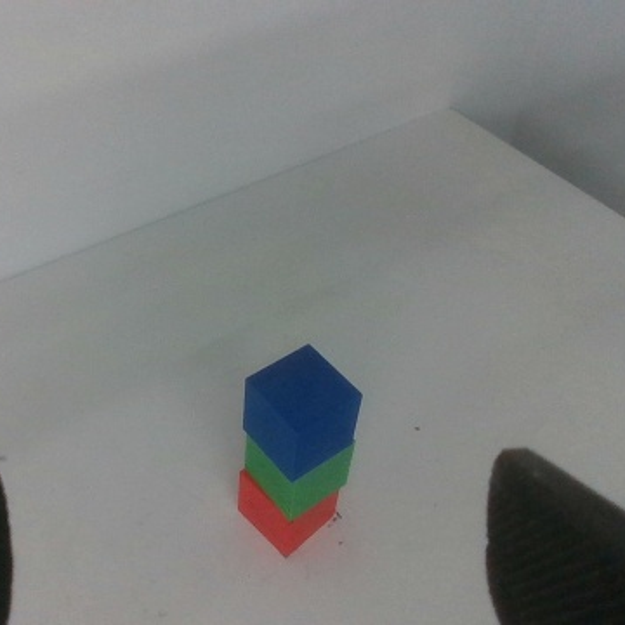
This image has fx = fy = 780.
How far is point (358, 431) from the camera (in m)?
0.61
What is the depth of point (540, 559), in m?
0.10
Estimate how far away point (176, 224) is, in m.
0.79
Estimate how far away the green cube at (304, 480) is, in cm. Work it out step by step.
Actual span: about 6.0 cm
Endpoints: (252, 477), (344, 483)
Span in the image = sqrt((344 - 252)^2 + (483 - 477)^2) = 92 px
Depth = focal length * actual span / span in the image = 780 * 6.0 / 92 = 50.9 cm
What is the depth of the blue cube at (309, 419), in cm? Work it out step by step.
Actual span: about 6.7 cm
Endpoints: (264, 370), (338, 451)
Span in the image = sqrt((338 - 264)^2 + (451 - 370)^2) = 110 px
Depth = focal length * actual span / span in the image = 780 * 6.7 / 110 = 47.5 cm
